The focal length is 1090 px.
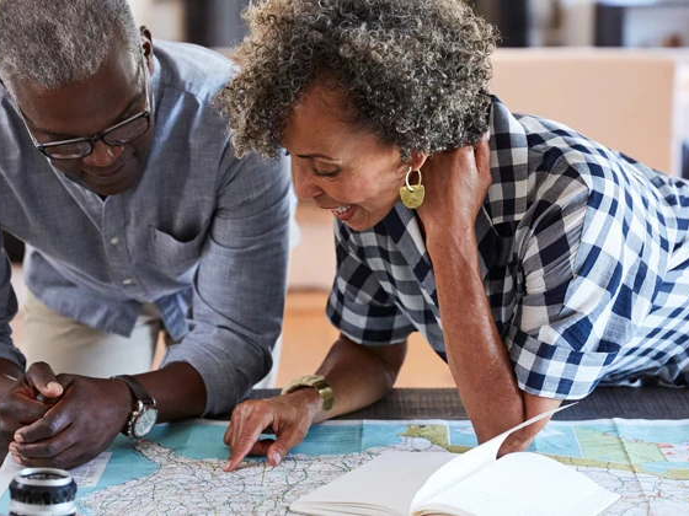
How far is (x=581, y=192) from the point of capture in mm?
1300

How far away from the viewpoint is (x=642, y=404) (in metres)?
1.55

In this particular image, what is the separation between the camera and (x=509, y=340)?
137 cm

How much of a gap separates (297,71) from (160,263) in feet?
2.19

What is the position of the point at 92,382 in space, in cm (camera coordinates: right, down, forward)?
(-33, 16, 142)

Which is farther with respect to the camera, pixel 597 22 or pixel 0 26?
pixel 597 22

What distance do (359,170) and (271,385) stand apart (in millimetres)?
1248

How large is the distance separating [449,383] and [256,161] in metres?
1.71

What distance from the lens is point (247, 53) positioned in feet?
4.26

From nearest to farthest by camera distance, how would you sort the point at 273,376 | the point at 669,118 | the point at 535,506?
the point at 535,506, the point at 273,376, the point at 669,118

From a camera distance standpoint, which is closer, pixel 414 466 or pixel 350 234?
pixel 414 466

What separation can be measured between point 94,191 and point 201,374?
32 centimetres

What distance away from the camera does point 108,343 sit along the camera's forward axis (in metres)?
2.07

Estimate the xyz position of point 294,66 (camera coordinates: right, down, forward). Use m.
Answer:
(-0.06, -0.22, 1.24)

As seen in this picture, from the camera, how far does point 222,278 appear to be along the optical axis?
5.47ft

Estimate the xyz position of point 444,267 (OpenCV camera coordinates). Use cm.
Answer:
(13, 1, 138)

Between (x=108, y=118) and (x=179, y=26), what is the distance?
6.34 m

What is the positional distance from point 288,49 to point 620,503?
640mm

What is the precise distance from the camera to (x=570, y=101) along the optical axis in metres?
3.48

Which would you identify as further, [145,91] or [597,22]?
[597,22]

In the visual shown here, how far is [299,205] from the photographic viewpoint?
3.87m

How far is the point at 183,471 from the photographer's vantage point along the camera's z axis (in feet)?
4.43

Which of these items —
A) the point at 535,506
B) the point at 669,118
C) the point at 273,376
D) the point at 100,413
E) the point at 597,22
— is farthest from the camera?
the point at 597,22
